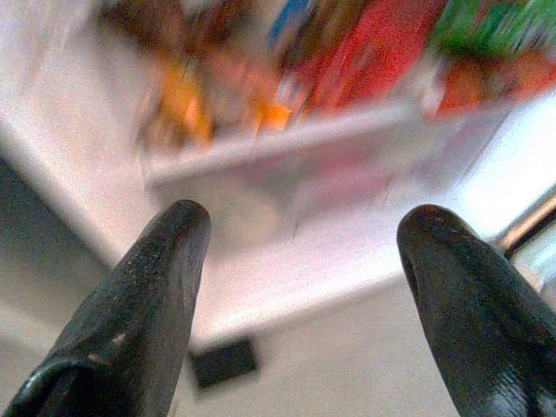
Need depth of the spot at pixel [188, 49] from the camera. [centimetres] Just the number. 34.2
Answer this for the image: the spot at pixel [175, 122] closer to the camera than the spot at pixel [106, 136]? No
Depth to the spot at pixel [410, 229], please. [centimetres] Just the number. 9.8
